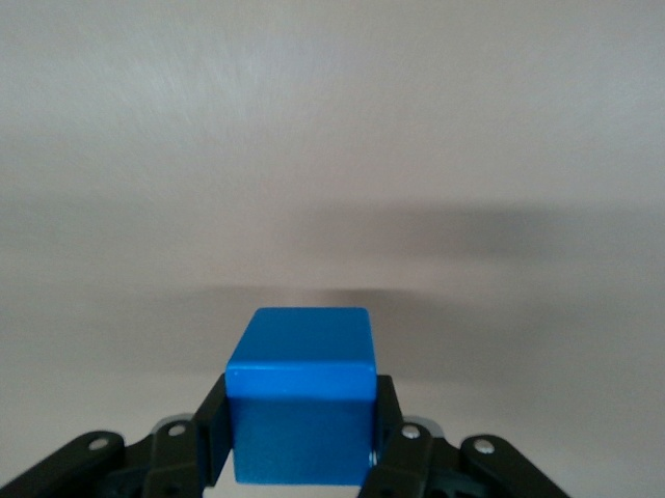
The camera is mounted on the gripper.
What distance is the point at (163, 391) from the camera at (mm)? Approx. 255 millimetres.
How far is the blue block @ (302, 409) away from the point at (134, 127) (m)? Approx. 0.176 metres.
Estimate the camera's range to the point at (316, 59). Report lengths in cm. Approx. 20.6 centimetres.
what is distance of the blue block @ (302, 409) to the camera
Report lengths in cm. Approx. 13.2 centimetres.
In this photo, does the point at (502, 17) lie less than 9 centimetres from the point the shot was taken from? No.
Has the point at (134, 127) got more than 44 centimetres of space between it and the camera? No.
